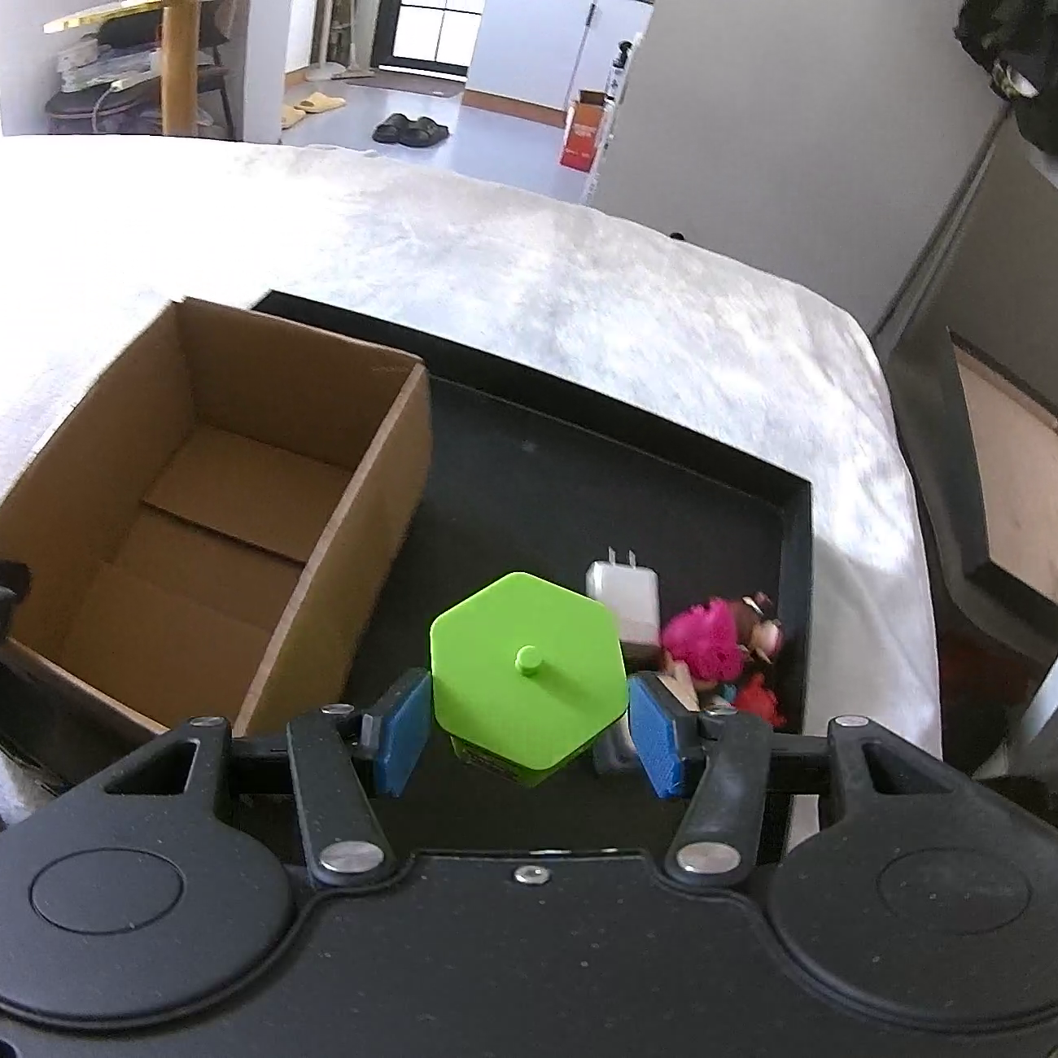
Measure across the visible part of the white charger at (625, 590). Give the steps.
True size ≈ 5.3 cm
Edge pixels: (607, 559), (658, 647)
Apparent size = sqrt((658 - 607)^2 + (647 - 559)^2) = 102 px
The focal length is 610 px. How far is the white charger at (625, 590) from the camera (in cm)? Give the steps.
Distance from the camera = focal length * true size / apparent size = 610 * 5.3 / 102 = 31.7 cm
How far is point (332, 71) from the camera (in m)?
2.178
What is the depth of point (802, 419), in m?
0.466
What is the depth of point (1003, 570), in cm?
38.9
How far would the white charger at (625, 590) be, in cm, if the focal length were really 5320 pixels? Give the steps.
Distance from the camera = focal length * true size / apparent size = 5320 * 5.3 / 102 = 276.4 cm
